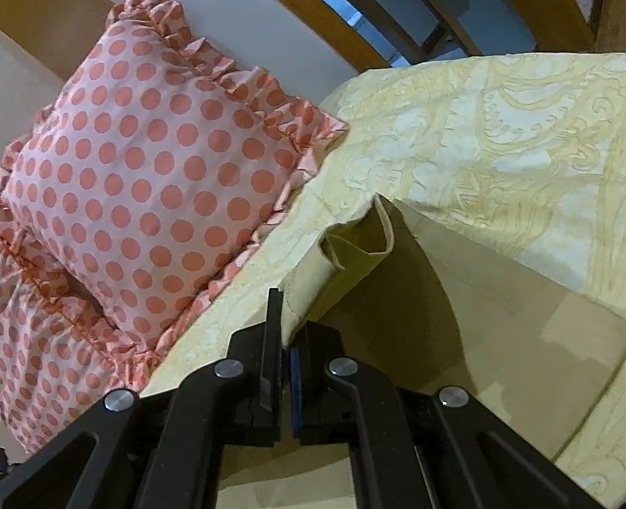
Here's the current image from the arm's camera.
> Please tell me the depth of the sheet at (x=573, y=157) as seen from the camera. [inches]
roughly 5.4 inches
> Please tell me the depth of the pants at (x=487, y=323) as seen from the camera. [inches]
roughly 5.4 inches
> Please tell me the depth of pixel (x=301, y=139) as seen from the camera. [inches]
roughly 16.7 inches
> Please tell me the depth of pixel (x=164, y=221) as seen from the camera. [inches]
roughly 15.4 inches
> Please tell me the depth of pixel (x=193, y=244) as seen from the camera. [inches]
roughly 16.0 inches
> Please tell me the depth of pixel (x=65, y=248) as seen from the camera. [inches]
roughly 16.1 inches
